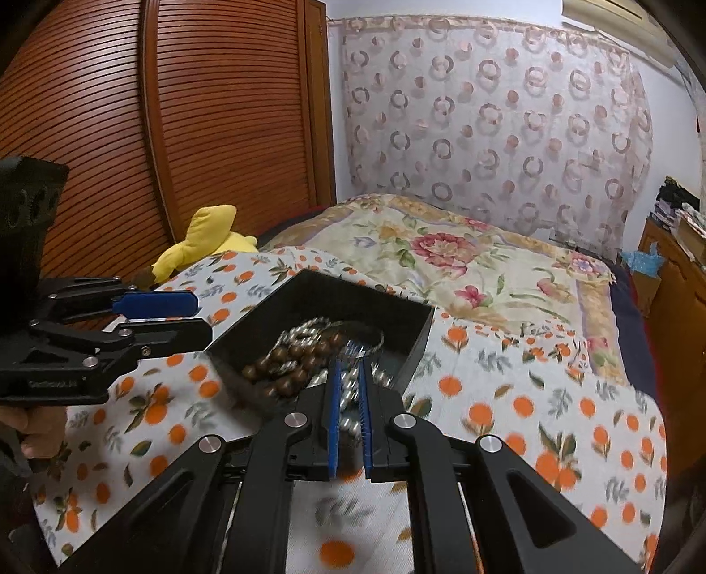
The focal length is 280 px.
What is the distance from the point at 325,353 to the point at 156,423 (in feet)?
0.562

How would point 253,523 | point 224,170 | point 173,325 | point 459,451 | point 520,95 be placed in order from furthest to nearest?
point 520,95 > point 224,170 > point 173,325 > point 459,451 > point 253,523

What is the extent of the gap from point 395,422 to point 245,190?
40.98 inches

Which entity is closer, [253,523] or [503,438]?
[253,523]

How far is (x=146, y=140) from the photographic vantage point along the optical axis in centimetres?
55.7

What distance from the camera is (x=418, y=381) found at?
218 mm

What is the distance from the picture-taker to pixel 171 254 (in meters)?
0.496

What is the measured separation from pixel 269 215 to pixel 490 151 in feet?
4.878

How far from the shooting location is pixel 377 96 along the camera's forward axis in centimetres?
170.4

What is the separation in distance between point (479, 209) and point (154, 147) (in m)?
1.931

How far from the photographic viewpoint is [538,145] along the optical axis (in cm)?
131.8

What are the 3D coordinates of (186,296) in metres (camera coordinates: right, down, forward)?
(-0.112, 0.005, 0.162)

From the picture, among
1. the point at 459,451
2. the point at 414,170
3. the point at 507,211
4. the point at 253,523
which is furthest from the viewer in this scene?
the point at 414,170

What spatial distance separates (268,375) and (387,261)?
75.9 cm

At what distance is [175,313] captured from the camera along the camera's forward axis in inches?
6.27

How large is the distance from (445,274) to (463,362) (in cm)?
66.1

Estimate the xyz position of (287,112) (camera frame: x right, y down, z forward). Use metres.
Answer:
(-0.274, -0.741, 0.976)

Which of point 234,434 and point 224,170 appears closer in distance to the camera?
point 234,434

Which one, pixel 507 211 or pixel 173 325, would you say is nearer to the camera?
pixel 173 325

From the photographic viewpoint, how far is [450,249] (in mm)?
1002

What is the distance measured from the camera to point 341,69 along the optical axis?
1684mm

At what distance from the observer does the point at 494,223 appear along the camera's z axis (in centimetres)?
178.4

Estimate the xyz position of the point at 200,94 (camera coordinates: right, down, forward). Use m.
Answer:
(-0.483, -0.627, 0.623)
